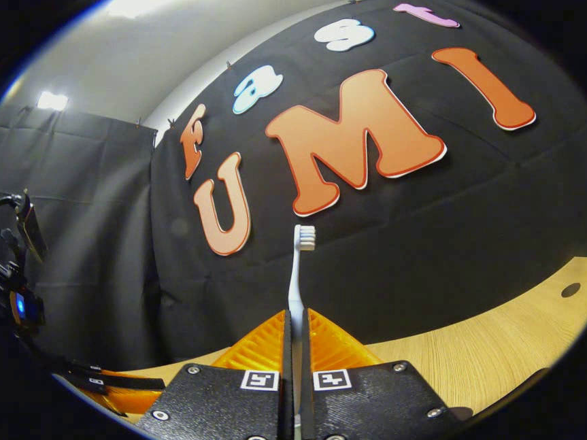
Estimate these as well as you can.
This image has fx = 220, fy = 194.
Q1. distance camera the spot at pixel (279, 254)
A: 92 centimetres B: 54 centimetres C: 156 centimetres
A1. B

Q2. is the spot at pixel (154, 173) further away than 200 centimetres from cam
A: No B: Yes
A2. A

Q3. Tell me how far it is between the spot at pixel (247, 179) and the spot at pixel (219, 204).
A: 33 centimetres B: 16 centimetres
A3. B

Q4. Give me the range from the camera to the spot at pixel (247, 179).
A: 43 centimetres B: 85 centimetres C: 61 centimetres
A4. C

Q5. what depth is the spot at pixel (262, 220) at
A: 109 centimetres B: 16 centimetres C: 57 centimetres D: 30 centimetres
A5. C

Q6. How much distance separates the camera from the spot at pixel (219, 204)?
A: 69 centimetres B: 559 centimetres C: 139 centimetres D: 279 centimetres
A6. A

